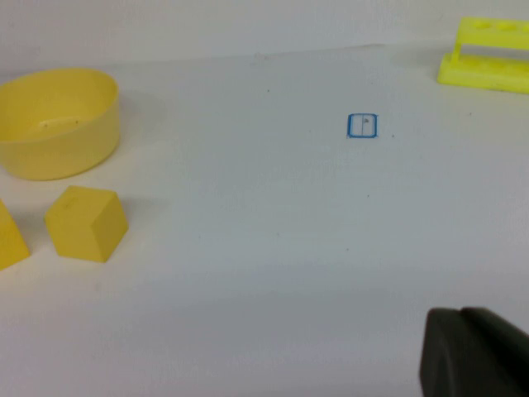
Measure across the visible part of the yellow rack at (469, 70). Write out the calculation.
Actual size ≈ 6.8 cm
Opposite edges: (483, 87), (487, 19)
Size in pixels = √((487 - 483)² + (87 - 19)²) = 68 px
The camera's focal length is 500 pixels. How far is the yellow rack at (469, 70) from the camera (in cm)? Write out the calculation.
Depth = focal length · actual size / size in pixels = 500 · 6.8 / 68 = 50.0 cm
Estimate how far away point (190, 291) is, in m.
0.337
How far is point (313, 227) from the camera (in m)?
0.375
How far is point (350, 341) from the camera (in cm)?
30.2
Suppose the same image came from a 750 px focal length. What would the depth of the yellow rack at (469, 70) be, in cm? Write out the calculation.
Depth = focal length · actual size / size in pixels = 750 · 6.8 / 68 = 75.0 cm
